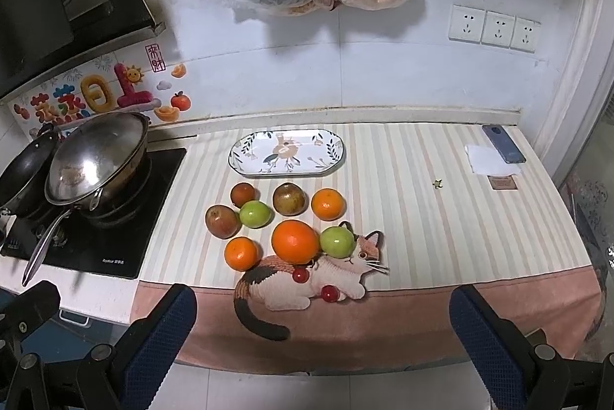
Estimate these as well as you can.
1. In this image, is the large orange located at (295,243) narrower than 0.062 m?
Nope
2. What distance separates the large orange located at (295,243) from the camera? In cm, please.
52
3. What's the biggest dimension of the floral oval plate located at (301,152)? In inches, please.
11
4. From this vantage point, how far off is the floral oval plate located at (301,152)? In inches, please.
29
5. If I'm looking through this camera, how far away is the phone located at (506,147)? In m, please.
0.72
